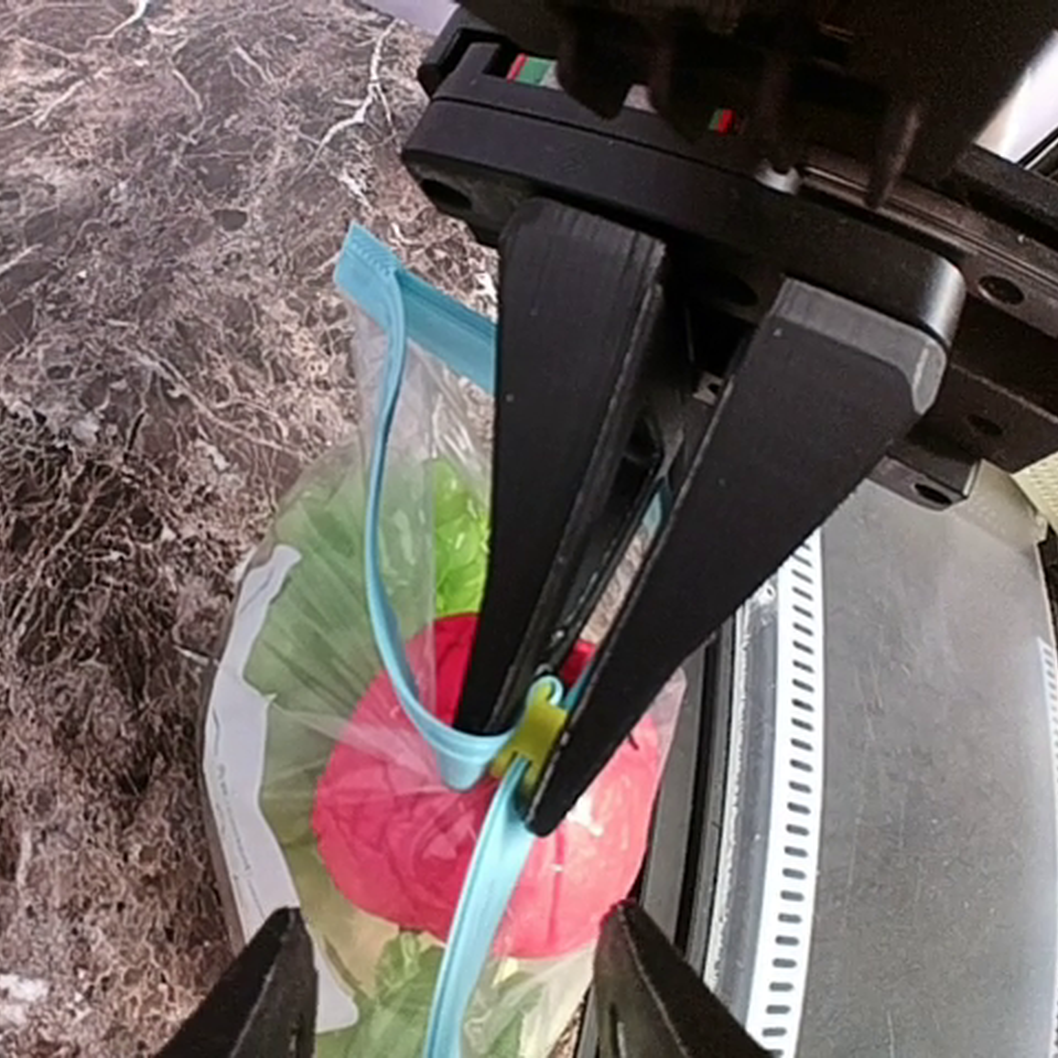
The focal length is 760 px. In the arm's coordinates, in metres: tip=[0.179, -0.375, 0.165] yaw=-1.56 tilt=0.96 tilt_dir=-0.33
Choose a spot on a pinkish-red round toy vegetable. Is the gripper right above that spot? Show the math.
Pinkish-red round toy vegetable: pixel (397, 836)
Going straight down, the gripper lands at: (450, 933)
Offset right in the picture ≈ -0.001 m
Offset up in the picture ≈ 0.015 m
Picture right, in the arm's axes = (cos(yaw), sin(yaw)) = (cos(-1.56), sin(-1.56)) = (0.011, -1.000)
Picture up, in the arm's axes = (-sin(yaw), cos(yaw)) = (1.000, 0.011)
Move = offset right * picture right + offset up * picture up = -0.001 * (0.011, -1.000) + 0.015 * (1.000, 0.011) = (0.015, 0.001) m
New position = tip + move = (0.179, -0.375) + (0.015, 0.001) = (0.194, -0.374) m
Distance to move = sqrt(0.015^2 + 0.001^2) = 0.015 m
Lined up (within 0.02 m)? 0.015 < 0.02, so yes
